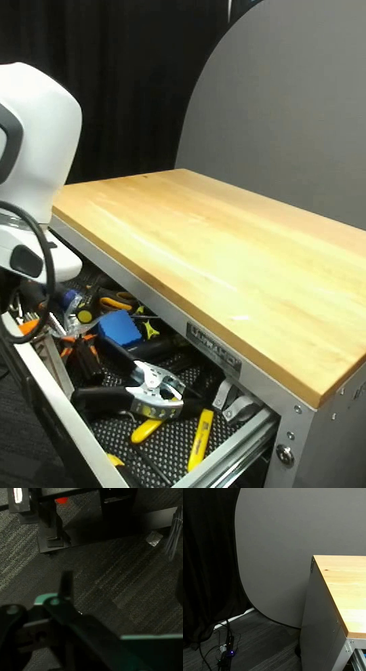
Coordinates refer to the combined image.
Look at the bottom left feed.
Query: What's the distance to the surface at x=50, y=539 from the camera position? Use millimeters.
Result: 314
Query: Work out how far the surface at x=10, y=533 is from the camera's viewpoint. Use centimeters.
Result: 101.8
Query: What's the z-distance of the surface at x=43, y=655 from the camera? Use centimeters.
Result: 101.7
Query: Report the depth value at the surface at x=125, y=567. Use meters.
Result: 0.977
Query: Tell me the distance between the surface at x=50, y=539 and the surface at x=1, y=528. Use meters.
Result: 0.800
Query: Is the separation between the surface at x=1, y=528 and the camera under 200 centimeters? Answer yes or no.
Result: Yes
